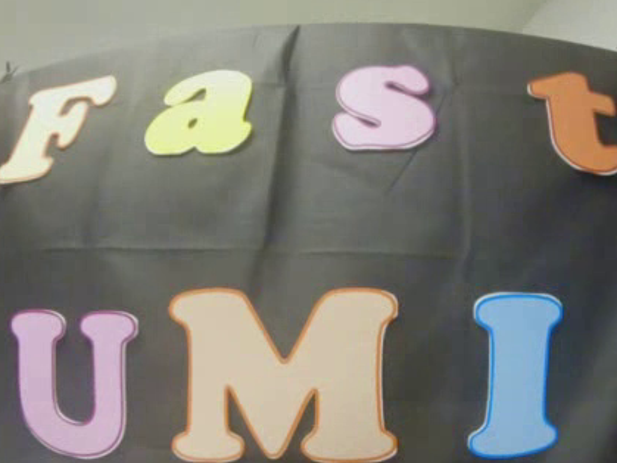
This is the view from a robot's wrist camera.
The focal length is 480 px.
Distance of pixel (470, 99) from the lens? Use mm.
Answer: About 871 mm from the camera.
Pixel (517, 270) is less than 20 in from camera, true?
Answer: Nope.
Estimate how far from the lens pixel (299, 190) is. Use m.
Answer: That's 0.84 m.
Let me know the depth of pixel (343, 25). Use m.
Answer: 0.99 m or so.
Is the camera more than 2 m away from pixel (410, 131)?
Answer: Nope.
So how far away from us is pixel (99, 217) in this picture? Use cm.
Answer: It's 85 cm away.
